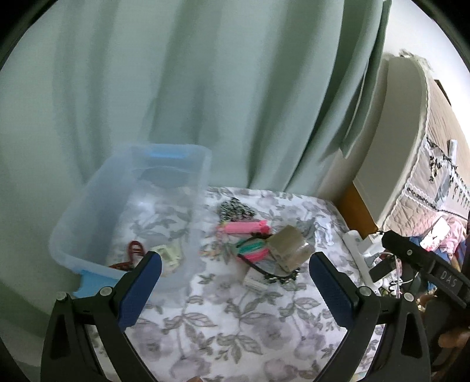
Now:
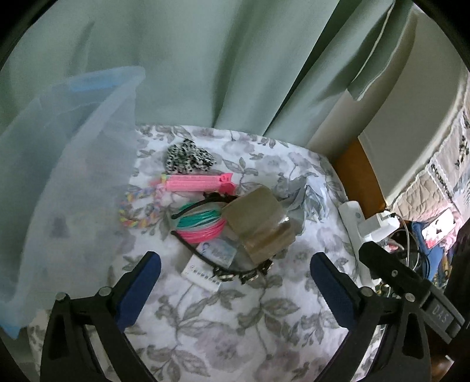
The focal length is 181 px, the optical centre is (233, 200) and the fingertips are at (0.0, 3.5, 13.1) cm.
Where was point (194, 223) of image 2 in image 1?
[250, 249]
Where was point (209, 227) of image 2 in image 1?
[259, 251]
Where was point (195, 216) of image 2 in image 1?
[249, 245]
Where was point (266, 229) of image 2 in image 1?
[293, 249]
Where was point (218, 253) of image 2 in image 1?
[265, 267]
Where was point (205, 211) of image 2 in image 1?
[255, 242]
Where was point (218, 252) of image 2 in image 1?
[265, 267]
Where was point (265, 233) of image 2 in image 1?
[293, 251]
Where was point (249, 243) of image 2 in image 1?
[284, 257]
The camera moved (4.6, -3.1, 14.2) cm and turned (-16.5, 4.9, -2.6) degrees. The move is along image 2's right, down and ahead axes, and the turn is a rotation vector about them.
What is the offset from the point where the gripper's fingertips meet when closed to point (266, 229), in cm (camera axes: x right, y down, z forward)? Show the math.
Same point in image 1: (293, 249)
Lens distortion: too large to triangulate
Depth ~ 18.8 cm
Right of the camera = (x - centre x) * depth / focal length = (266 - 233) * 18.8 / 181 = 3.4 cm
Down from the camera = (y - centre y) * depth / focal length = (229 - 200) * 18.8 / 181 = 3.0 cm
From the fingertips = (right, down, depth) - fingertips = (3.4, 3.0, 18.8) - (0.0, 3.5, 13.1) = (3.4, -0.5, 5.7) cm
Between the fingers? no
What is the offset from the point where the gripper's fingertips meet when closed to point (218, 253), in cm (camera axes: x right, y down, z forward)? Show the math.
Same point in image 1: (265, 267)
Lens distortion: too large to triangulate
Depth ~ 21.1 cm
Right of the camera ~ -1.9 cm
Down from the camera ~ 6.3 cm
From the fingertips = (right, down, depth) - fingertips = (-1.9, 6.3, 21.1) - (0.0, 3.5, 13.1) = (-1.9, 2.8, 8.0) cm
Between the fingers? no
